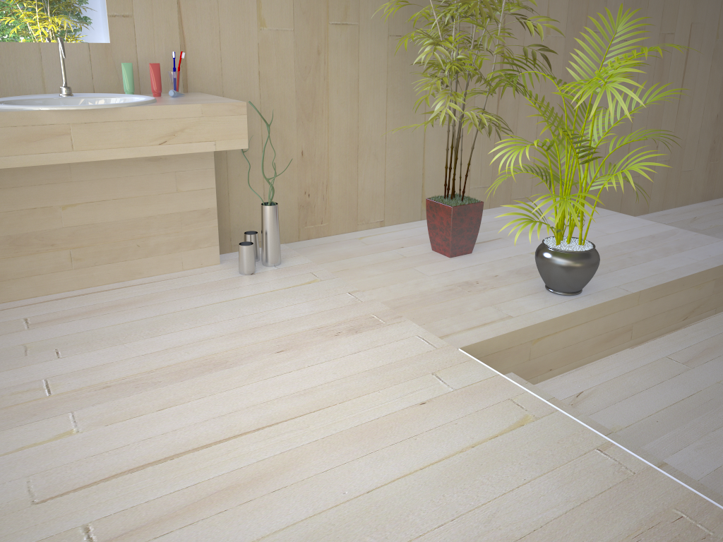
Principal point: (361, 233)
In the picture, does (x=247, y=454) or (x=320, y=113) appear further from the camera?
(x=320, y=113)

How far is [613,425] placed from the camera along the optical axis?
216 cm

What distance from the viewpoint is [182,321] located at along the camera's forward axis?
91.0 inches

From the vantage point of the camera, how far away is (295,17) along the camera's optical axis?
9.67ft

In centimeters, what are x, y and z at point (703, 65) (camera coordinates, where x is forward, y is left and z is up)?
(483, -265, 130)

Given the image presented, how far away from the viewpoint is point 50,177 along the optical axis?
2.43 metres

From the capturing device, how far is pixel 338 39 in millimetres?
3096

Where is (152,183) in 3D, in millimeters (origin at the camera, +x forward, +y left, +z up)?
(2647, 886, 210)

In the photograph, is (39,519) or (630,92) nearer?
(39,519)

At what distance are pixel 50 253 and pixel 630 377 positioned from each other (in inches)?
93.0

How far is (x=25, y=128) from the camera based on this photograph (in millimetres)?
1990

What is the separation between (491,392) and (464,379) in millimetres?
99

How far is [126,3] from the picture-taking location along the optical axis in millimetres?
2543

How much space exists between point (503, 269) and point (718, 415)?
1018 mm

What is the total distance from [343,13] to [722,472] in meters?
2.47

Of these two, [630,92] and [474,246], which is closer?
[630,92]

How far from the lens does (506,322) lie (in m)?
2.33

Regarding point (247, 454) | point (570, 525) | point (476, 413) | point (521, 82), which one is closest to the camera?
point (570, 525)

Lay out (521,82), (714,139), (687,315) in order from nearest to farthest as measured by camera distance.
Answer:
1. (687,315)
2. (521,82)
3. (714,139)

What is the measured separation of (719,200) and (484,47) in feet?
11.9

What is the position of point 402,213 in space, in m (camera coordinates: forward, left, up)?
(3.59, -0.23, 0.12)

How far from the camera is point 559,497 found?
4.69 feet

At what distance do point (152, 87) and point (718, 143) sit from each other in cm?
469
